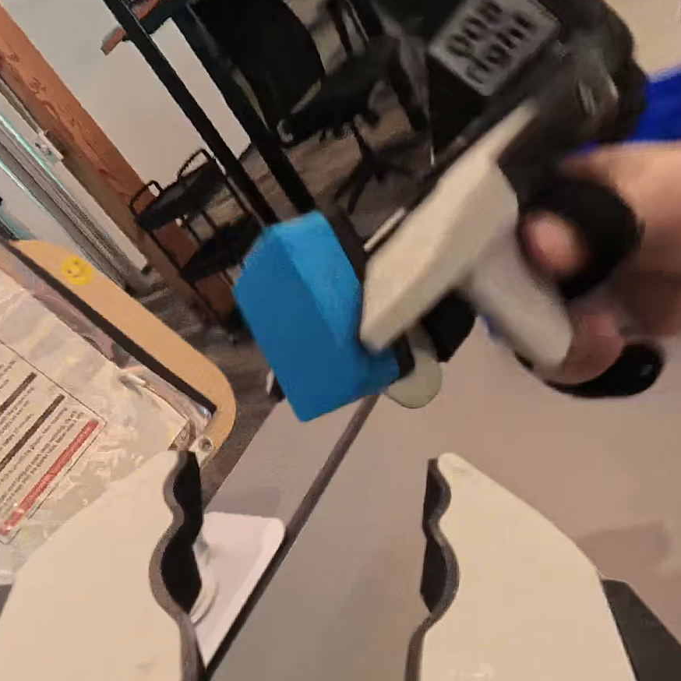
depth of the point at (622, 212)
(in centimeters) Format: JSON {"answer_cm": 20.3}
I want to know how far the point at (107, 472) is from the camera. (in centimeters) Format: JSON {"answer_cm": 49.5}
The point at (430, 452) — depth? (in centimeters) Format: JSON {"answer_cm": 58.4}
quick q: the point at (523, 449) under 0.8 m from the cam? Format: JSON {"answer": true}
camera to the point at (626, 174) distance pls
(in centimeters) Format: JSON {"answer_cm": 23.0}
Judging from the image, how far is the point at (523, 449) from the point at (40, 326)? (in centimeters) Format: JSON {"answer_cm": 40.9}
